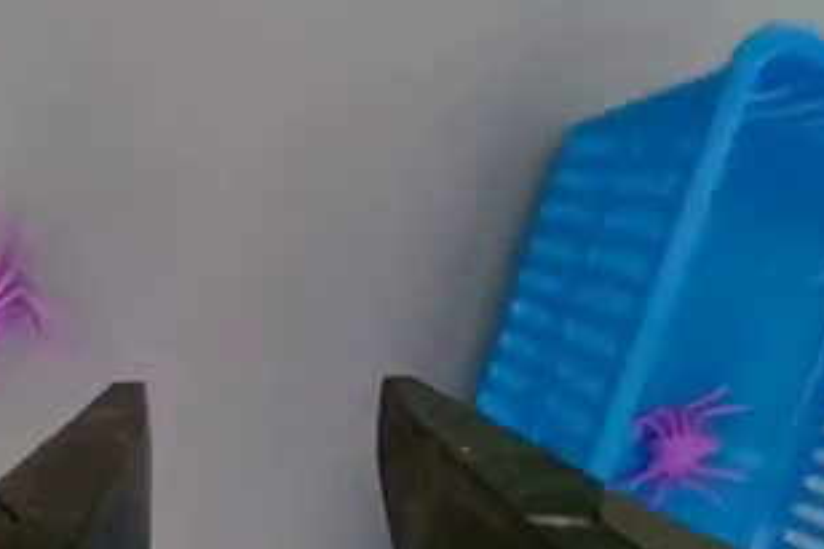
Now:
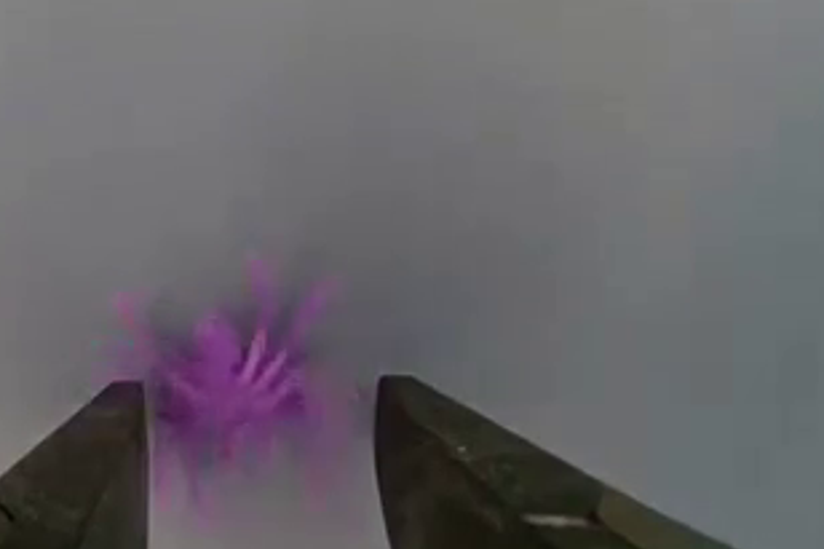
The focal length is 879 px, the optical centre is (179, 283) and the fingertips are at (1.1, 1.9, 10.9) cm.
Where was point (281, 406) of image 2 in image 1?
[5, 307]
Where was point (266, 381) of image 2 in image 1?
out of view
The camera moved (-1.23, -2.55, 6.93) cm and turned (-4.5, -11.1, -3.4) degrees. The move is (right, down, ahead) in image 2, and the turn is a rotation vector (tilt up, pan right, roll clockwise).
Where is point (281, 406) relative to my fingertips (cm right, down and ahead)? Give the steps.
Match in image 1: (5, 307)
Lens distortion: small
Corrected for the turn = (5, 307) rotated by (4.5, 11.1, 3.4) degrees = (178, 233)
Disparity in y = 233 − 406 = -173 px
Pixels from centre = 233 − 283 = -50 px
Depth = (focal length × move down − pixels from centre × move ahead) / disparity = (879 × (-2.55) − (-50) × 6.93) / (-173) = (-2241.45 − (-346.5)) / (-173) = -1894.95 / (-173) = 11.0 cm
Right of the camera = (x − centre x) × depth / focal length = (281 − 179) × 11.0 / 879 = 1.3 cm
Down from the camera = (y − centre y) × depth / focal length = (406 − 283) × 11.0 / 879 = 1.5 cm
Offset = (right, down, depth) − fingertips = (1.3, 1.5, 11.0) − (1.1, 1.9, 10.9) = (0.2, -0.4, 0.1) cm
Between the fingers? yes
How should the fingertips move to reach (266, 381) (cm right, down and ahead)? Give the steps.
Match in image 1: out of view, so can't triangulate
Depth ≈ 11.2 cm
Right of the camera = (x − centre x) × depth / focal length = (266 − 179) × 11.2 / 879 = 1.1 cm
Down from the camera = (y − centre y) × depth / focal length = (381 − 283) × 11.2 / 879 = 1.2 cm
Offset = (right, down, depth) − fingertips = (1.1, 1.2, 11.2) − (1.1, 1.9, 10.9) = (0.0, -0.7, 0.3) cm
Between the fingers? yes
